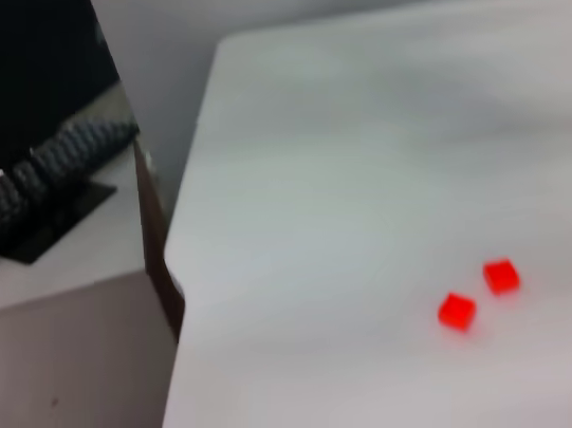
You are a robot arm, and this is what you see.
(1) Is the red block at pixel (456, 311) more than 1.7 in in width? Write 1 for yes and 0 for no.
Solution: 0
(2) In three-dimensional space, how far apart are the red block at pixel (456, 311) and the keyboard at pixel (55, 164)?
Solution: Around 30 in.
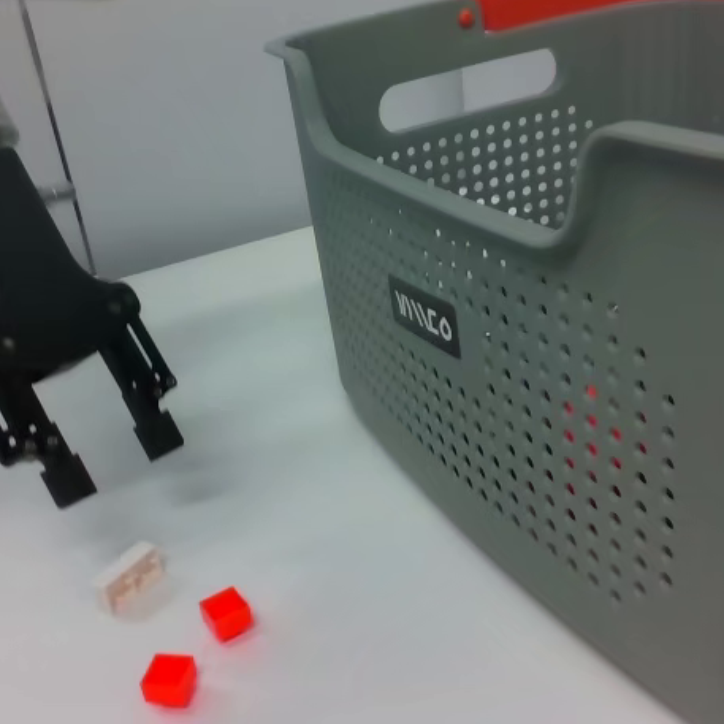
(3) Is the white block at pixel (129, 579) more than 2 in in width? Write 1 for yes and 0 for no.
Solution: 0
